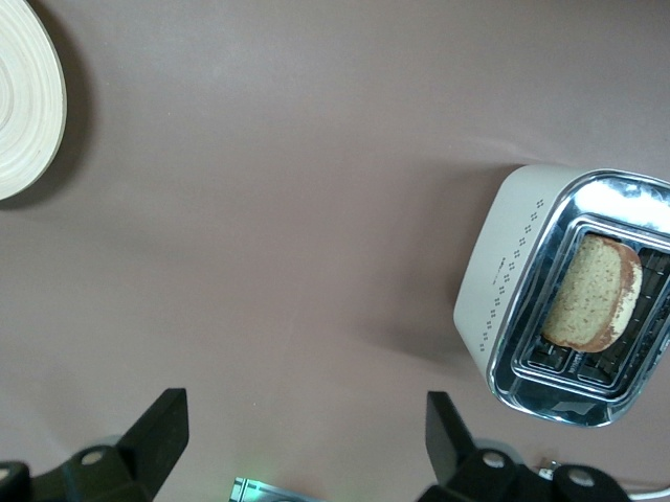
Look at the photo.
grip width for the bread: 6.3 cm
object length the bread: 10.2 cm
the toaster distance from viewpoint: 37.2 cm
